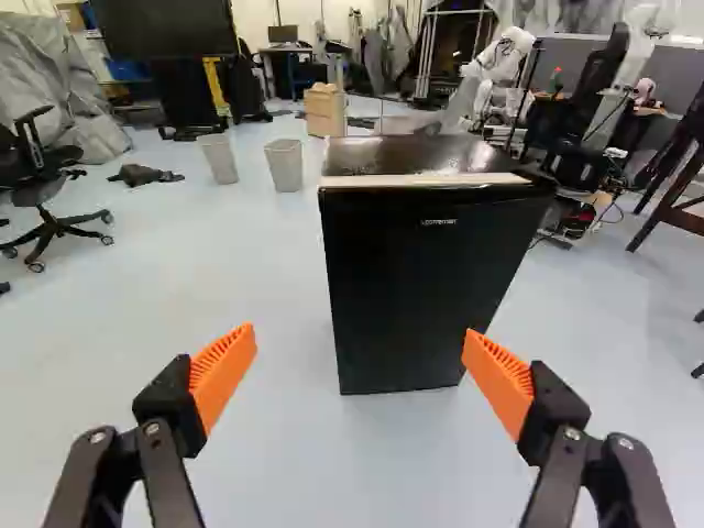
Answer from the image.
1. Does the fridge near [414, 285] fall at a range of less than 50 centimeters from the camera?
No
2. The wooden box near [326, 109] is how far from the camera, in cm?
320.0 centimeters, roughly.
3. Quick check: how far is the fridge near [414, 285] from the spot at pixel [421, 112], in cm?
Roughly 530.7 centimeters in a straight line.
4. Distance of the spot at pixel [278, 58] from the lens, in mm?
The depth is 5768 millimeters.
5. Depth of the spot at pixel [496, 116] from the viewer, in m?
It's 2.304 meters away.
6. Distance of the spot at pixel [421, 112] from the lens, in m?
Estimated at 4.882 meters.
